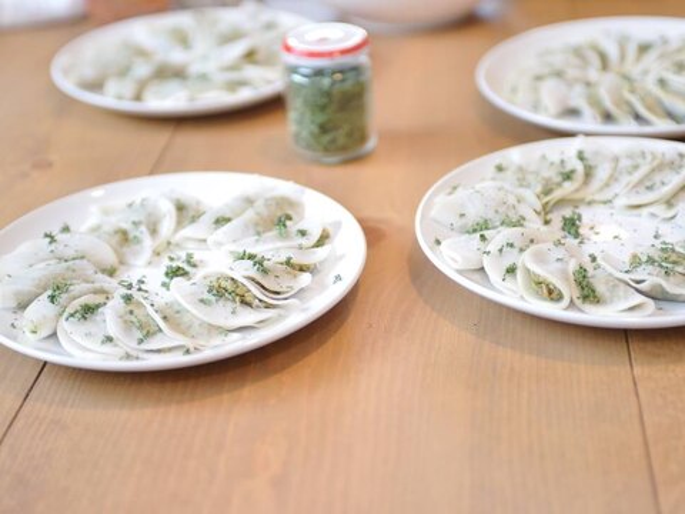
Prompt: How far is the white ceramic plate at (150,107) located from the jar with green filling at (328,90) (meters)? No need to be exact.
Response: around 0.20 m

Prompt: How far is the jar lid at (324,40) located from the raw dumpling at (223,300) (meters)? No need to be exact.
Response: around 0.27 m

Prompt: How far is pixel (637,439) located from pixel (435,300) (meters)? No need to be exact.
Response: around 0.19 m

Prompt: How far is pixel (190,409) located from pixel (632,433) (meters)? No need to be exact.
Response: around 0.28 m

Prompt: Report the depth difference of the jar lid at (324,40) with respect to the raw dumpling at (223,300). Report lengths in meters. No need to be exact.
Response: around 0.16 m

